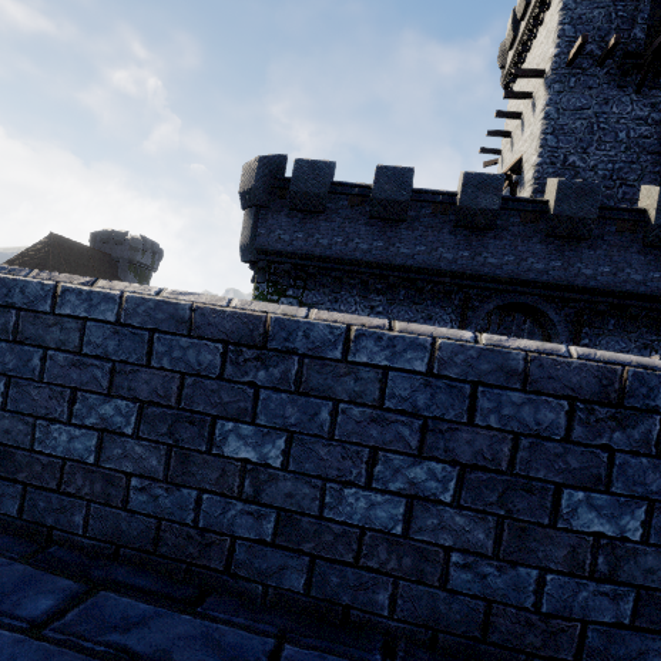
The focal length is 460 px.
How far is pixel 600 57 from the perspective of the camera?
21008 mm

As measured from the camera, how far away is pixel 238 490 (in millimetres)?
1538

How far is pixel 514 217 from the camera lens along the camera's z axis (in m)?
16.4

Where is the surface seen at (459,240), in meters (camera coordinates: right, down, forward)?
(4.49, -3.15, 16.58)

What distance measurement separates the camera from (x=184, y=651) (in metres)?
1.18

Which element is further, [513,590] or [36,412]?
[36,412]

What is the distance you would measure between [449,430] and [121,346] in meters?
1.18

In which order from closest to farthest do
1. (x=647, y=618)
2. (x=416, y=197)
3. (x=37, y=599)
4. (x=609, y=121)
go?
1. (x=37, y=599)
2. (x=647, y=618)
3. (x=416, y=197)
4. (x=609, y=121)

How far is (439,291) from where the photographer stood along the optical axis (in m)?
17.0

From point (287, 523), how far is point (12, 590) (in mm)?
869

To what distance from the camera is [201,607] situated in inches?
56.4

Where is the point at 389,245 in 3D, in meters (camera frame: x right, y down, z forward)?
(2.09, -3.04, 16.86)

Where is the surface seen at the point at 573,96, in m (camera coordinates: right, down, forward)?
(10.67, -10.33, 21.42)

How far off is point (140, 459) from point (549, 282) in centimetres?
1669

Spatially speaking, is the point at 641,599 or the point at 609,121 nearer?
the point at 641,599

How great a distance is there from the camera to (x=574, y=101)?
21403mm

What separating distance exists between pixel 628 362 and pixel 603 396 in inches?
5.6

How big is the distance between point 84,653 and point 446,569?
41.6 inches

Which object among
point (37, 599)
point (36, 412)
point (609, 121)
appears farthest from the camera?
point (609, 121)

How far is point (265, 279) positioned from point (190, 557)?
16.6m

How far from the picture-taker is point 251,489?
1533 millimetres

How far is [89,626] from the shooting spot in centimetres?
122

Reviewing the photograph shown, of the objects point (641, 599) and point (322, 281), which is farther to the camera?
point (322, 281)
